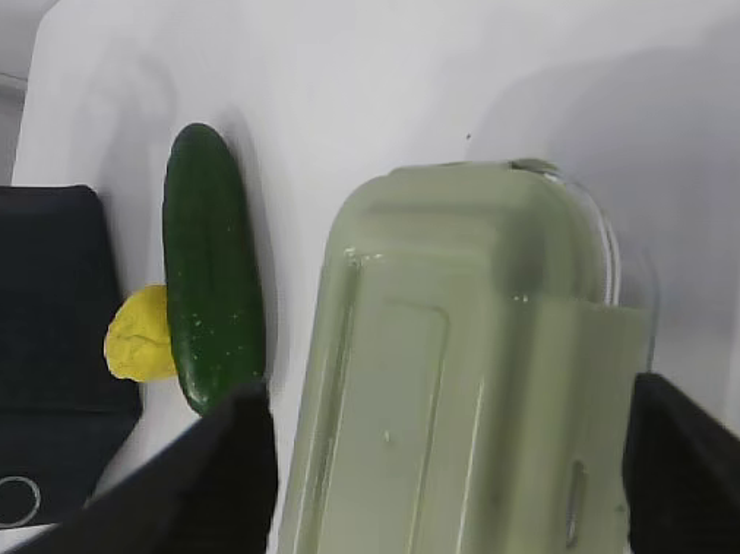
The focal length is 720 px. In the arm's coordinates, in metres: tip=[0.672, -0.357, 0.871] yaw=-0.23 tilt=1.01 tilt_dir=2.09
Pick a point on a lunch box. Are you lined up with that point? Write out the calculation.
Lunch box: at (464, 418)
Spot straight below the gripper: (589, 429)
Error right in the picture ≈ -0.024 m
Error up in the picture ≈ 0.003 m
Picture right, in the arm's axes = (cos(yaw), sin(yaw)) = (cos(-0.23), sin(-0.23)) = (0.974, -0.228)
Picture up, in the arm's axes = (-sin(yaw), cos(yaw)) = (0.228, 0.974)
Move = error right × picture right + error up × picture up = -0.024 × (0.974, -0.228) + 0.003 × (0.228, 0.974) = (-0.023, 0.008) m
Target = tip + move = (0.672, -0.357) + (-0.023, 0.008) = (0.649, -0.349) m
Distance to move = √((-0.023)² + 0.008²) = 0.024 m
Lined up (within 0.02 m)? 0.024 ≥ 0.02, so no
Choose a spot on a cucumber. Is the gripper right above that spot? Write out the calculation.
Cucumber: at (212, 287)
Spot straight below the gripper: (589, 429)
Error right in the picture ≈ -0.232 m
Error up in the picture ≈ 0.075 m
Picture right, in the arm's axes = (cos(yaw), sin(yaw)) = (cos(-0.23), sin(-0.23)) = (0.974, -0.228)
Picture up, in the arm's axes = (-sin(yaw), cos(yaw)) = (0.228, 0.974)
Move = error right × picture right + error up × picture up = -0.232 × (0.974, -0.228) + 0.075 × (0.228, 0.974) = (-0.209, 0.126) m
Target = tip + move = (0.672, -0.357) + (-0.209, 0.126) = (0.463, -0.231) m
Distance to move = √((-0.209)² + 0.126²) = 0.244 m
Lined up (within 0.02 m)? 0.244 ≥ 0.02, so no
